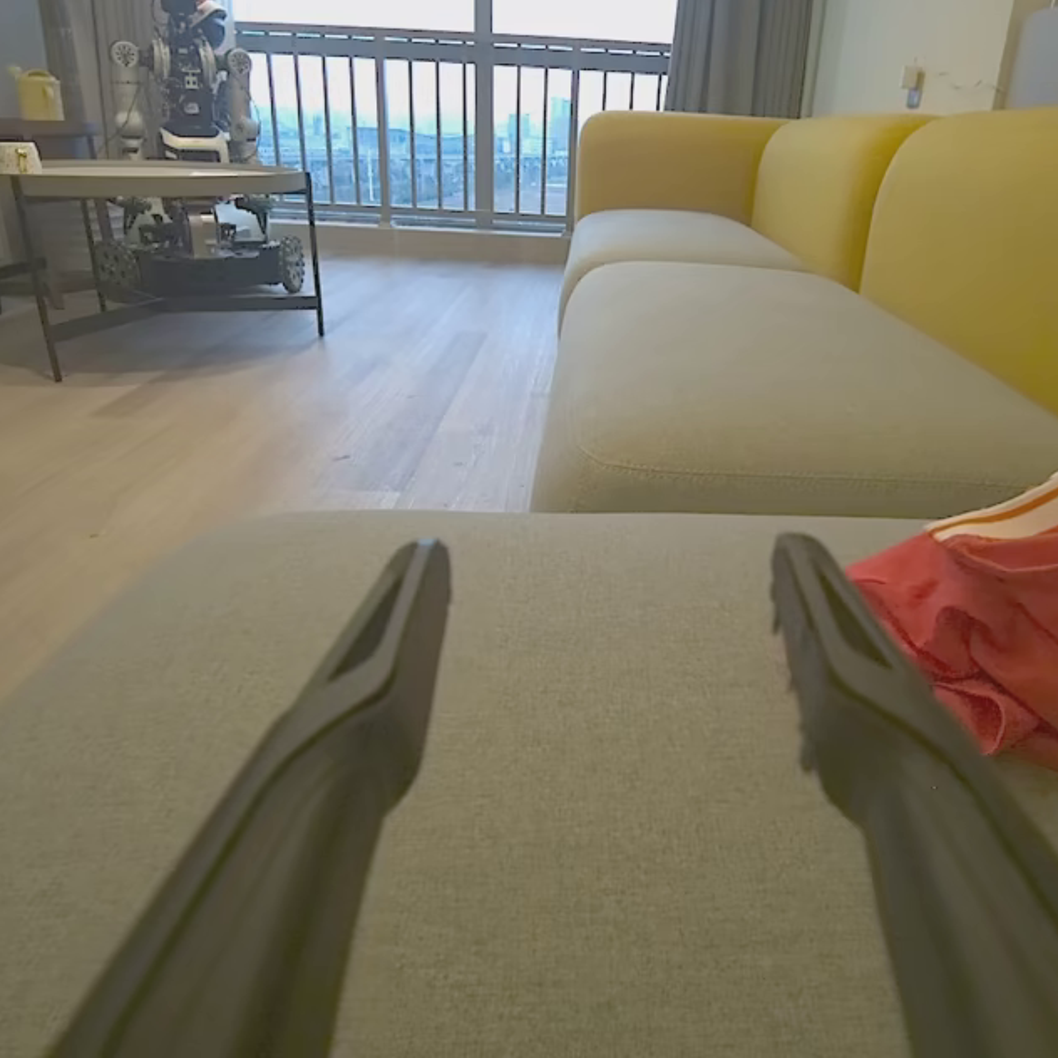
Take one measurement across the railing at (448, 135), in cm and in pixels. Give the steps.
True span ~ 84.2 cm
Edge pixels: (444, 223), (453, 32)
Span in pixels = sqrt((453 - 444)**2 + (223 - 32)**2) = 191 px
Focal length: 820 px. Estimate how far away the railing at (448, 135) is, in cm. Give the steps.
Distance from the camera = focal length * true span / span in pixels = 820 * 84.2 / 191 = 361.5 cm
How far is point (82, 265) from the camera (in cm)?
256.8
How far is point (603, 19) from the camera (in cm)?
367.4
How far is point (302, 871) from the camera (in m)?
0.065
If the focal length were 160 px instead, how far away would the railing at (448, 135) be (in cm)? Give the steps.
Distance from the camera = focal length * true span / span in pixels = 160 * 84.2 / 191 = 70.5 cm
